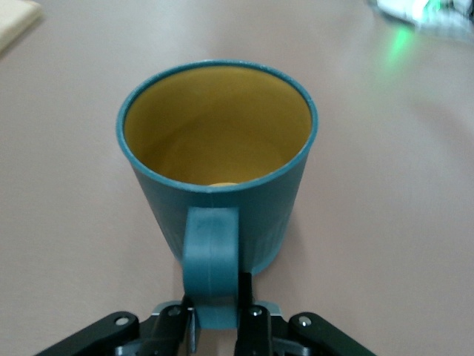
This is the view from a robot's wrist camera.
Tell me the width of the handle at (211, 236) in the real world. I need it in mm.
Answer:
18 millimeters
the handle at (211, 236) or the dark teal cup at (216, 135) nearer to camera
Answer:
the handle
